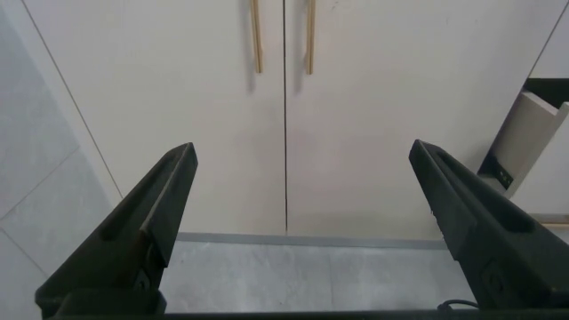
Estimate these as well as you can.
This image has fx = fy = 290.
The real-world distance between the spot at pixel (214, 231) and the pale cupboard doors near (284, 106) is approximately 16.0 inches.
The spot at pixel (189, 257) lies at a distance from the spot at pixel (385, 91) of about 26.6 inches.
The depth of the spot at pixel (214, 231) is 29.8 inches.
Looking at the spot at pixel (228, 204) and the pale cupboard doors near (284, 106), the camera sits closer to the pale cupboard doors near (284, 106).
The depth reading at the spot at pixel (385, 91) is 19.6 inches.
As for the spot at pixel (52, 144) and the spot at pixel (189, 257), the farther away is the spot at pixel (189, 257).
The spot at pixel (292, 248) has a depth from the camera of 33.2 inches.
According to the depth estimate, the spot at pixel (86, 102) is 21.0 inches from the camera.
